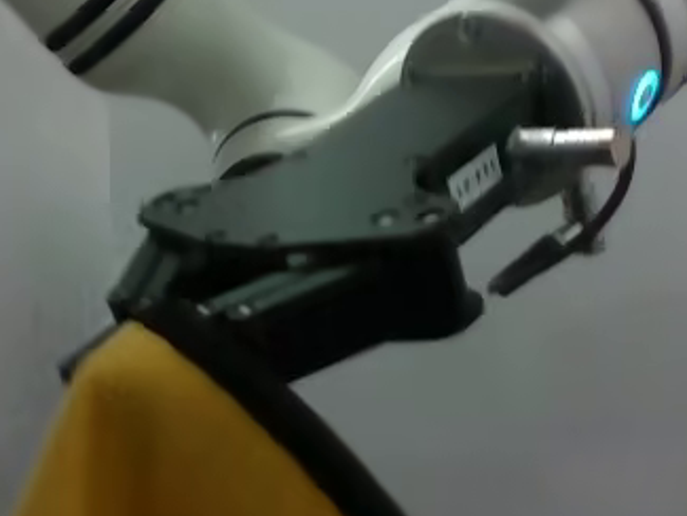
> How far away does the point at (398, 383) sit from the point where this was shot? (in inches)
30 in
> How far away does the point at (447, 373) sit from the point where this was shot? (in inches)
29 in
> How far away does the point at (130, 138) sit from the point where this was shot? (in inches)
30 in
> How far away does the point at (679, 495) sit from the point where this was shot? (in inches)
29 in
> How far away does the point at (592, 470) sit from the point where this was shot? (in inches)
29 in
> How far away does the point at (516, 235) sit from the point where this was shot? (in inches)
29 in
